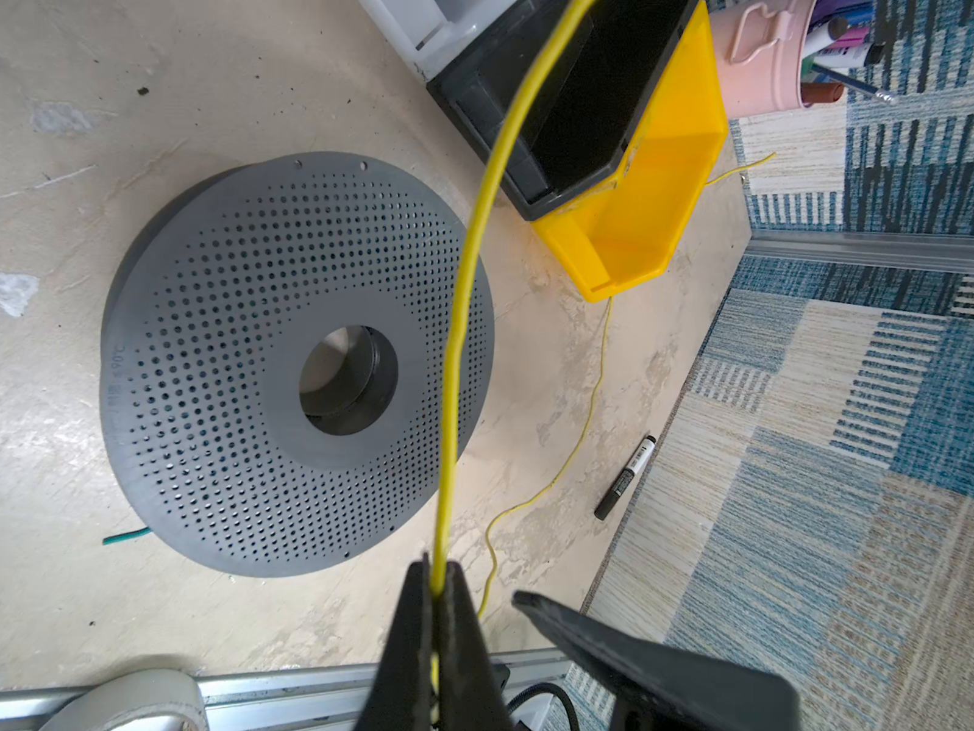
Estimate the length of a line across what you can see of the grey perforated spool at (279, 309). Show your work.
Real span ≈ 18.2 cm
Edge pixels: (251, 576), (296, 155)
Span in the image = √((296 - 251)² + (576 - 155)²) = 423 px
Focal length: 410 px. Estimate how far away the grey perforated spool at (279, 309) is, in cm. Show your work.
Distance from the camera = focal length · real span / span in the image = 410 · 18.2 / 423 = 17.6 cm
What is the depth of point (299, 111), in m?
0.223
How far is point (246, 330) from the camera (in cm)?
17.0
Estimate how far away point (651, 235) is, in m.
0.372
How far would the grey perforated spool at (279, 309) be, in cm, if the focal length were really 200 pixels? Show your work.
Distance from the camera = focal length · real span / span in the image = 200 · 18.2 / 423 = 8.6 cm
